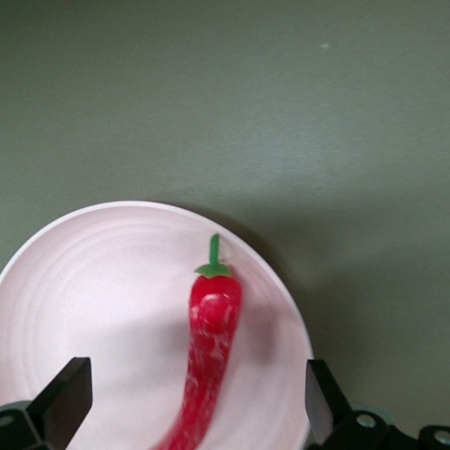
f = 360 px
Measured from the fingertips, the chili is 1.2 inches away.
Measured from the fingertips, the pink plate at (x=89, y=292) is 3.8 inches away.
